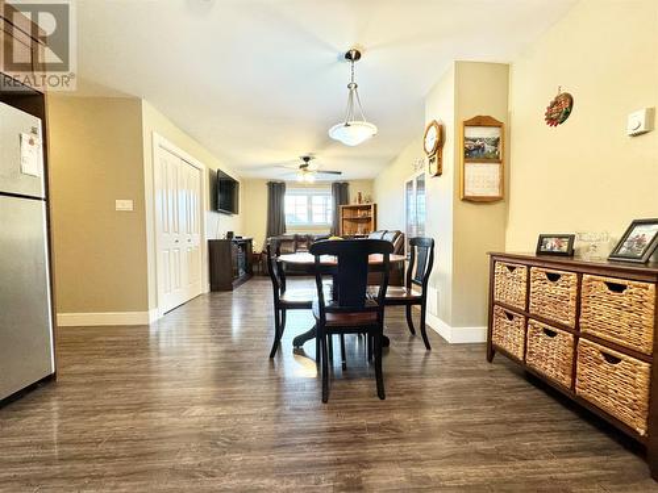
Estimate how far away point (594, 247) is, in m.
1.726
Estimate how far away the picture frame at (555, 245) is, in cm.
184.6
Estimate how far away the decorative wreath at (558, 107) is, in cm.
200.2
